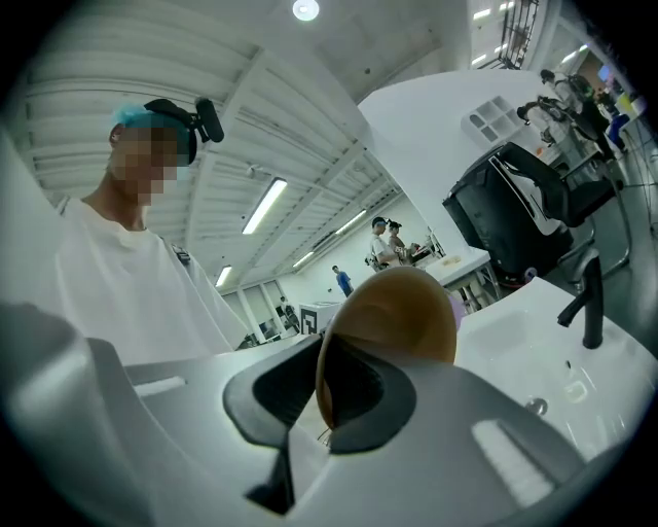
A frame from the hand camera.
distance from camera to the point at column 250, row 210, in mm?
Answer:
2521 mm.
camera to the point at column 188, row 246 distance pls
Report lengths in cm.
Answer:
214.9 cm.
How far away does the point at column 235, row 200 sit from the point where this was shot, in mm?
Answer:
2129 mm.
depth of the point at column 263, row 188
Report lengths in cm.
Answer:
225.1 cm.
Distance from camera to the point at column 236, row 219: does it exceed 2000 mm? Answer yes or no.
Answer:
Yes.
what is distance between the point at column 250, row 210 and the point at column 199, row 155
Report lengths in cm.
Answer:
131.2 cm.
